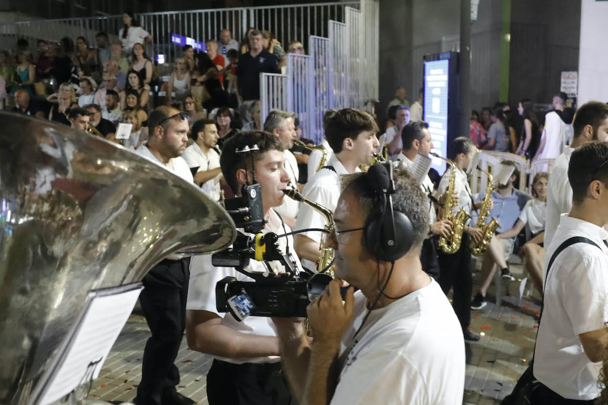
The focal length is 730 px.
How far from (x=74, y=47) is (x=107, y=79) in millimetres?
3559

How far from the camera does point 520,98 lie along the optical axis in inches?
675

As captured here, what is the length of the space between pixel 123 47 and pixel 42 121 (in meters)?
14.7

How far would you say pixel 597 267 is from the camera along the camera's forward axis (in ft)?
9.86

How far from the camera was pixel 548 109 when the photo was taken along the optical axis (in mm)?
16242

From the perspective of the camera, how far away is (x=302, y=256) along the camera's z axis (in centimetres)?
445

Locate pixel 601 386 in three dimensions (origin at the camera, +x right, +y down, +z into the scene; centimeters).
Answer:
(118, 73, 287)

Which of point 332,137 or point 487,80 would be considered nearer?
point 332,137

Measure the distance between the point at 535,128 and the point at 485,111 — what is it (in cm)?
108

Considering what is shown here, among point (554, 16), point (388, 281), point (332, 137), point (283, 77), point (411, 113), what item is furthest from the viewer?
point (554, 16)

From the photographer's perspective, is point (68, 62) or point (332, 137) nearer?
point (332, 137)

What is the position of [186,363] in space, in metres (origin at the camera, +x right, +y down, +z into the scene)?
(-1.03, 1.42, 6.32)

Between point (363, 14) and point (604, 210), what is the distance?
1177 cm

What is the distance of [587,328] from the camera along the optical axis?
2.95 meters

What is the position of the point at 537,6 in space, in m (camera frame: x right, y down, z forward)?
(5.44, -4.56, 17.46)

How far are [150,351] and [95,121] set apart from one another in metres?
5.35

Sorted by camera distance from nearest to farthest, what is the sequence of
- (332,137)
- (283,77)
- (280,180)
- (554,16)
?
(280,180), (332,137), (283,77), (554,16)

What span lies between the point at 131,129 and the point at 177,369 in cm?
469

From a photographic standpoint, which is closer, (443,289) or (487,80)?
(443,289)

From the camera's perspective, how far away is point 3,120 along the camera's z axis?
1.49m

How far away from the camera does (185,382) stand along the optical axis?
5.87m

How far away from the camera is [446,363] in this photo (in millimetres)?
1939

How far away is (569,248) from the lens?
122 inches
